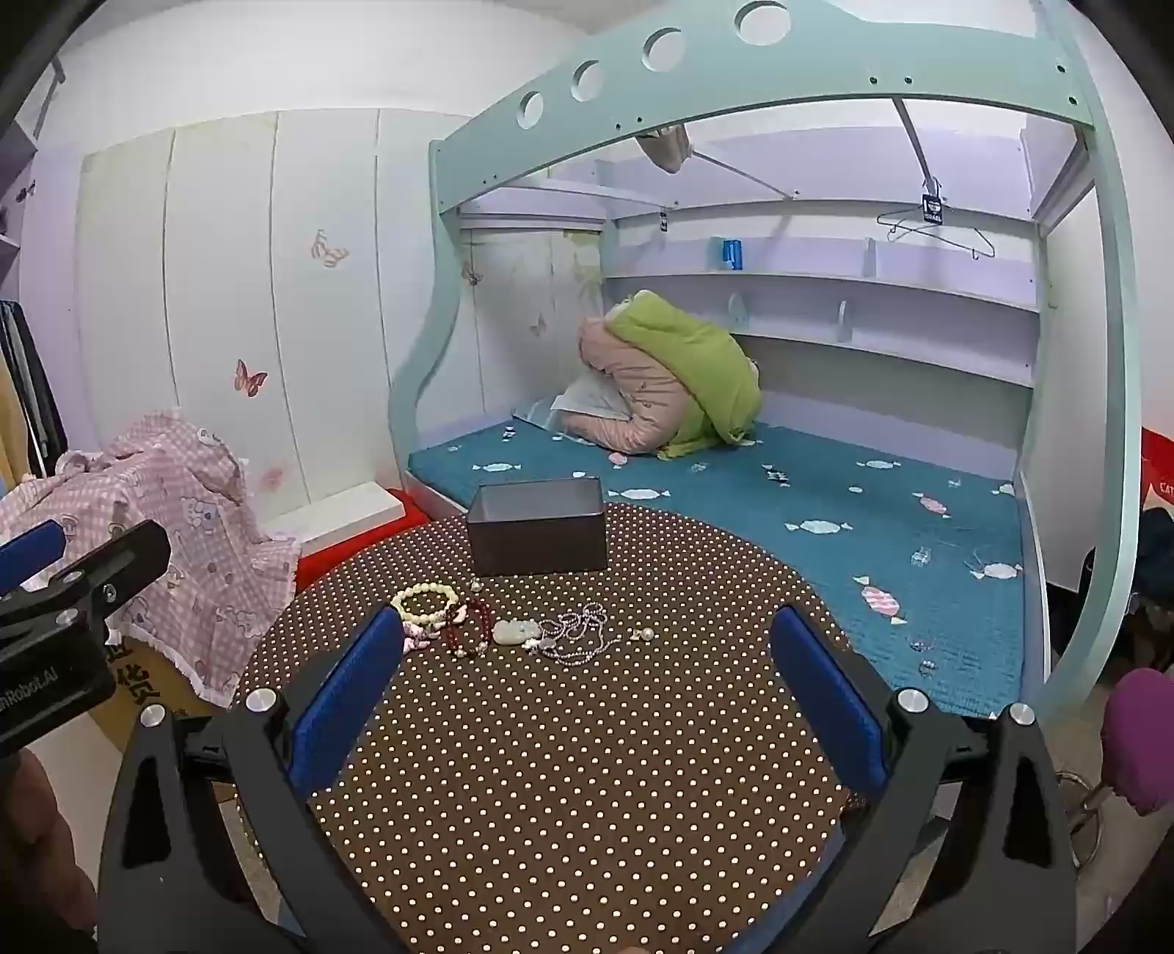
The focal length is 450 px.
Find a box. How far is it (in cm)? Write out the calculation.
Pixel: (532, 528)
Edges: (468, 532), (606, 523)
Apparent span = sqrt((606 - 468)^2 + (532 - 523)^2) = 138 px
Real span: about 14.1 cm
Depth = focal length * real span / apparent span = 450 * 14.1 / 138 = 46.0 cm
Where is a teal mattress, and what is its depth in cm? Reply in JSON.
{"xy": [910, 551], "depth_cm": 85.8}
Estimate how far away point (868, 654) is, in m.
0.614
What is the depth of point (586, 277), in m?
2.037
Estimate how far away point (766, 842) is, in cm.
18.6
